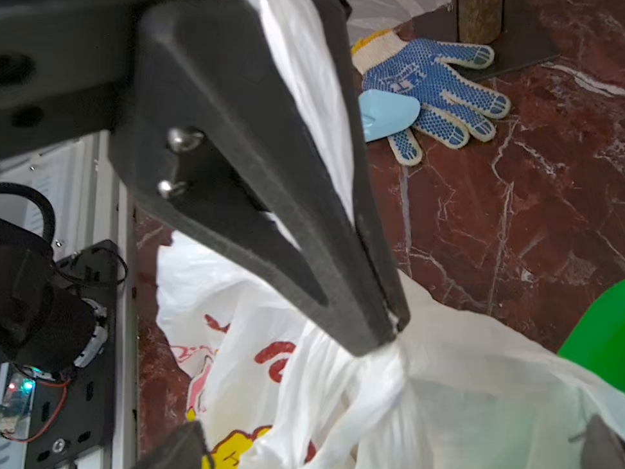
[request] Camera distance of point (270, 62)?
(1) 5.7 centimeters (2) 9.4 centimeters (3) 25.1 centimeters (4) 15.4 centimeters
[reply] (2)
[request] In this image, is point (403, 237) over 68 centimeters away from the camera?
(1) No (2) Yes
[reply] (1)
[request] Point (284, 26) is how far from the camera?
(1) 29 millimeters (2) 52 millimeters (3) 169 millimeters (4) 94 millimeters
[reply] (4)
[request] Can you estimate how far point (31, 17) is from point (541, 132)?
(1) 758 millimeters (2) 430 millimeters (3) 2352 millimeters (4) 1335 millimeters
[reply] (2)
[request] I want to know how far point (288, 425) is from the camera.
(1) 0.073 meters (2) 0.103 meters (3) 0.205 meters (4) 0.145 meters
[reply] (4)
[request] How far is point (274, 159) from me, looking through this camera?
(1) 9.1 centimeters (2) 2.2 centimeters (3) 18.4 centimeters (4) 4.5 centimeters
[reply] (1)
